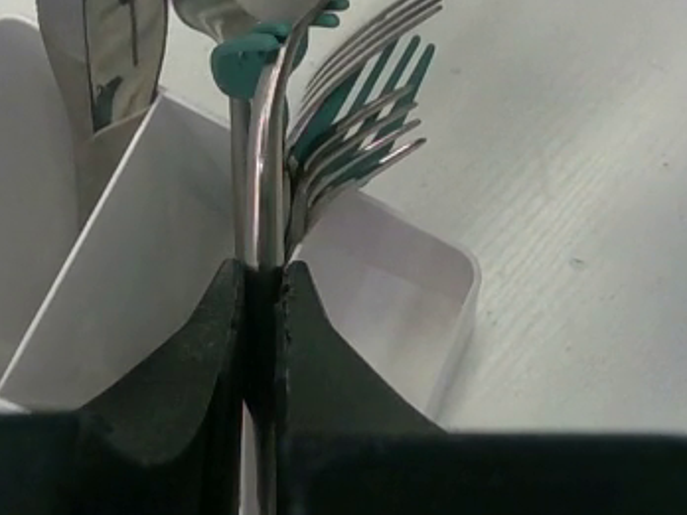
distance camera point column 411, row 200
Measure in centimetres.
31.5cm

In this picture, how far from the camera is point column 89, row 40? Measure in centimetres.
19.3cm

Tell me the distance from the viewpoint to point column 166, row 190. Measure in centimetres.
22.6cm

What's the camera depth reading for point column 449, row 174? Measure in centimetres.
31.5cm

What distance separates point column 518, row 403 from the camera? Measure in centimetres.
28.9cm

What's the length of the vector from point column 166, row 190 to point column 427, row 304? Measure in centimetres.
11.9cm

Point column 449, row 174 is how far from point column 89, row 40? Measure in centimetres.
16.5cm

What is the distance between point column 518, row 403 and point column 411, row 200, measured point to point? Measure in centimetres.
8.8cm

